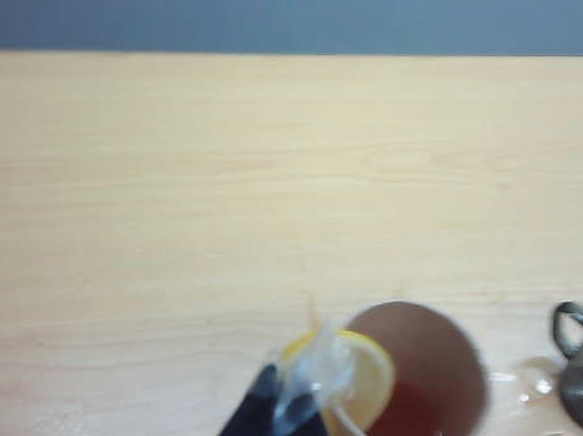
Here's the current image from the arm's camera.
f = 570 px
Relative to the end effector, the lemon slice falls on the right.
The up/down offset of the lemon slice from the tool axis, in the end effector's frame, is 5 in down.
